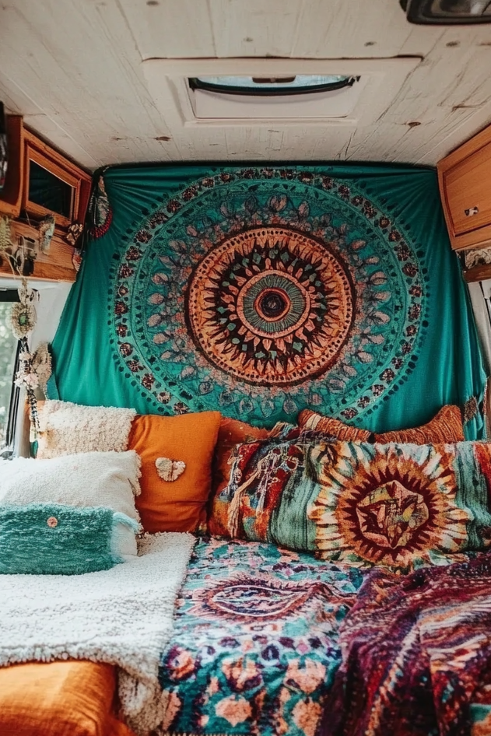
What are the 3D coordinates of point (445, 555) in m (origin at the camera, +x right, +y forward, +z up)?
(0.80, 2.67, -0.75)

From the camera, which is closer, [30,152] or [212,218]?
[30,152]

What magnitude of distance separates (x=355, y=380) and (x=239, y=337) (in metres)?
0.59

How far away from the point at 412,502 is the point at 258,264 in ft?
4.35

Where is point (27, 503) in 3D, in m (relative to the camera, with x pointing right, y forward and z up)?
(-0.84, 2.59, -0.53)

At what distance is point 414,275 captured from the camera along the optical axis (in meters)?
3.24

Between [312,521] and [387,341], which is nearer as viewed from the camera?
[312,521]

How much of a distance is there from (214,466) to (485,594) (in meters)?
1.27

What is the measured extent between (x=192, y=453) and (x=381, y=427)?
0.92 metres

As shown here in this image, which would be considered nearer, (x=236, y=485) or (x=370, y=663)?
(x=370, y=663)

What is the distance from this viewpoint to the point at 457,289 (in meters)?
3.23

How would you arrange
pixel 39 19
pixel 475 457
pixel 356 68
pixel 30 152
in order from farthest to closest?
pixel 475 457
pixel 30 152
pixel 356 68
pixel 39 19

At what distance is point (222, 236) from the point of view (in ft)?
10.8

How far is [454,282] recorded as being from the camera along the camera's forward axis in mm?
3228

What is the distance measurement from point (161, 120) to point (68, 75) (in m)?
0.57

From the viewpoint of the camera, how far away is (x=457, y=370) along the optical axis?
3.21 metres

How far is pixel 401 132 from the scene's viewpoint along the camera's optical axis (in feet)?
8.76

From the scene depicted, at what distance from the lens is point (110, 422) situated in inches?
119

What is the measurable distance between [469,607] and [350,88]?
5.72 ft

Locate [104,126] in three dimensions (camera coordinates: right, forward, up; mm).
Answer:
(-513, 2559, 875)

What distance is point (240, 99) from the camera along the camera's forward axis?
8.16 ft

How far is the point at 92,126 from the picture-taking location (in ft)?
8.34

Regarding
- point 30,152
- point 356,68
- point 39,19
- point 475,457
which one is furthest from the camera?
point 475,457
